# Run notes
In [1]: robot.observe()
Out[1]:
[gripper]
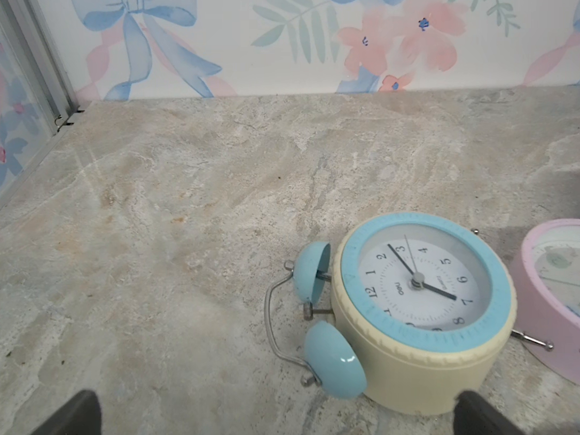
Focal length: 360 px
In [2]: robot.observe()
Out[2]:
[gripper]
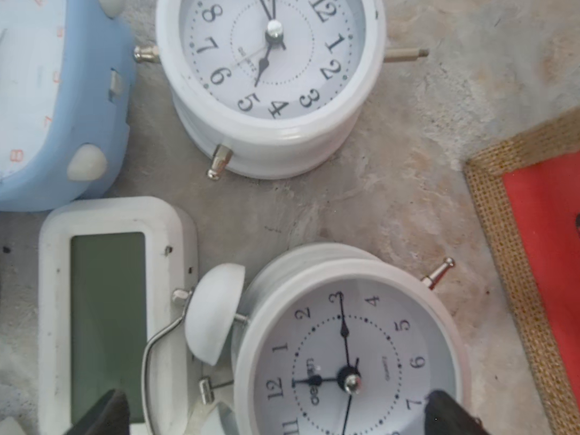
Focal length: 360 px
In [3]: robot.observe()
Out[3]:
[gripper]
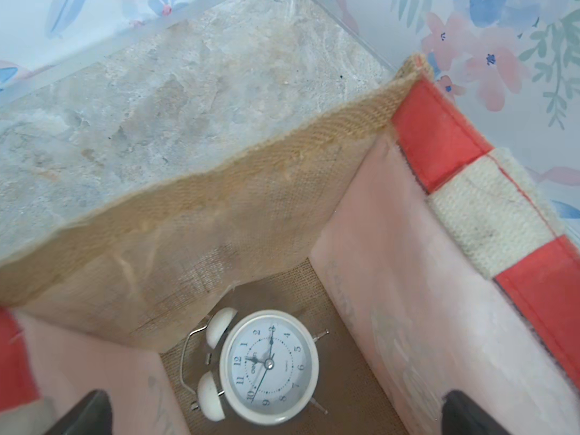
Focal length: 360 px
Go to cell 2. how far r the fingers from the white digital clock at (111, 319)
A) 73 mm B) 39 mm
A
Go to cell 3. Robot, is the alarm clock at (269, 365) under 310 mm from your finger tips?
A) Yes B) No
A
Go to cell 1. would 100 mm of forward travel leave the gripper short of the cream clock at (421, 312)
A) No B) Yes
A
